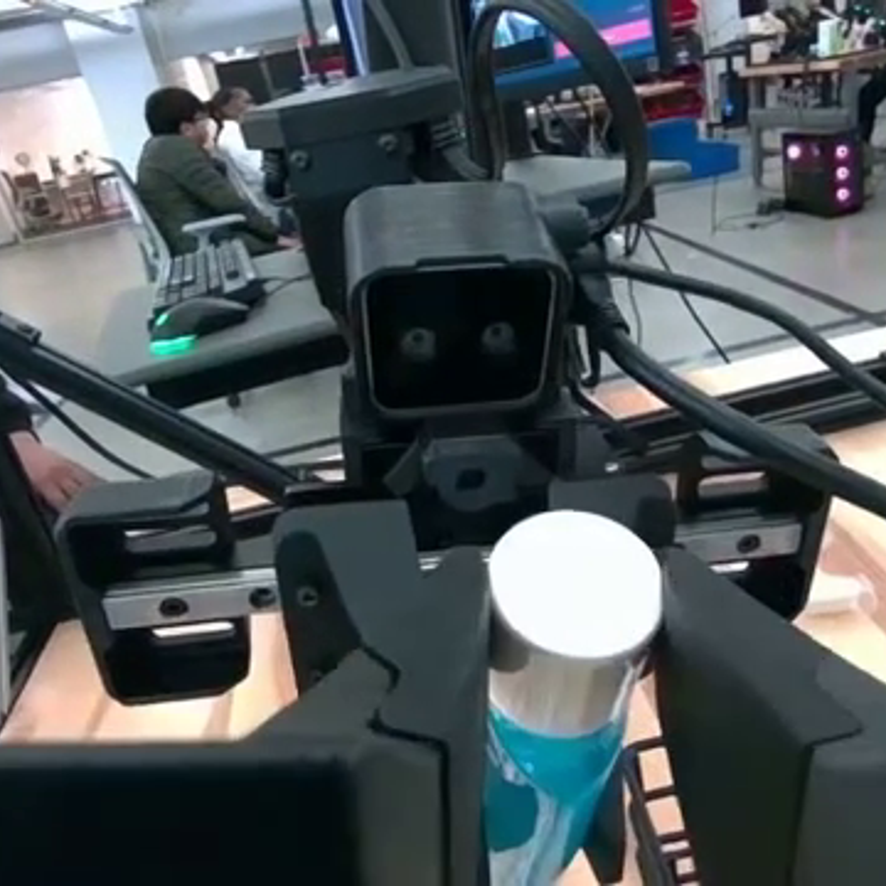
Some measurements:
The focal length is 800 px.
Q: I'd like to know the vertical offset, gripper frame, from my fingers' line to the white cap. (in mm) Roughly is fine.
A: Up: 6 millimeters
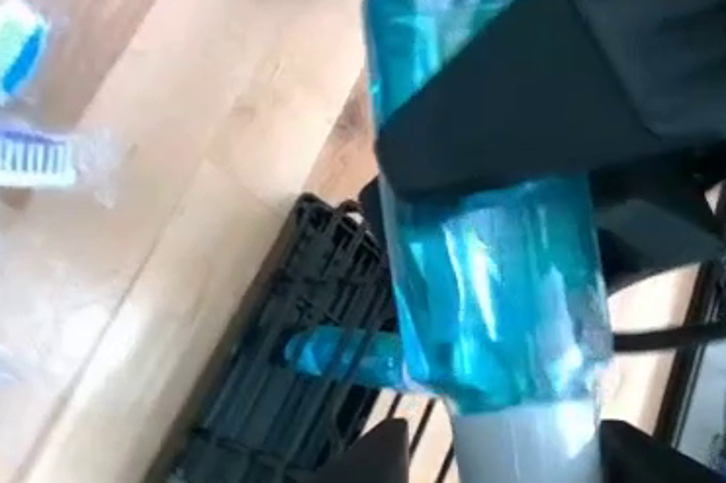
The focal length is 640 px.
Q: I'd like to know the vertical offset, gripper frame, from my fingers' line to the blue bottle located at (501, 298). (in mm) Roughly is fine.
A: Up: 28 millimeters
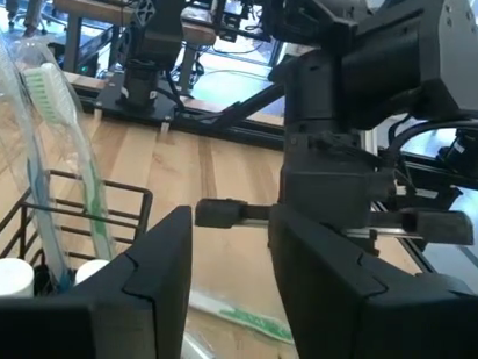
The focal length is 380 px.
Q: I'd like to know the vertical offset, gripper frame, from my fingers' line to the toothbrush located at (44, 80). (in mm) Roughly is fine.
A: Up: 28 millimeters
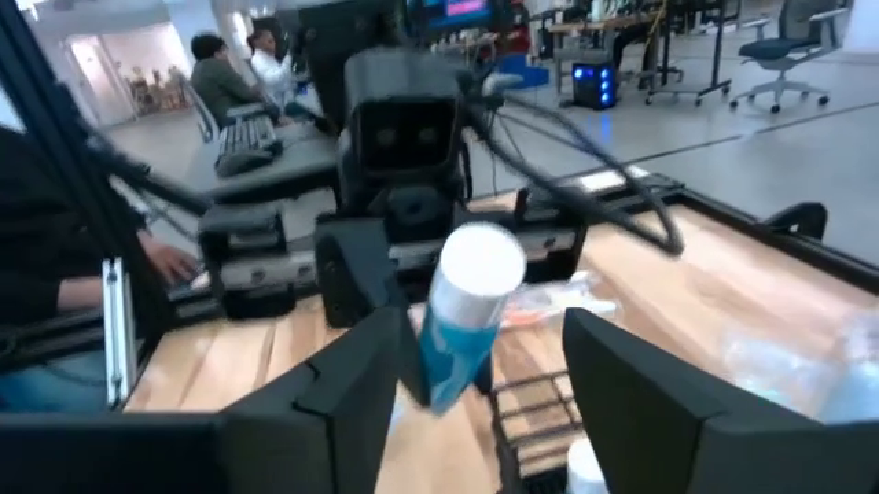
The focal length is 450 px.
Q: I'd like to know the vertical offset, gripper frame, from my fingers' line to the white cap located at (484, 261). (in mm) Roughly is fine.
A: Up: 10 millimeters
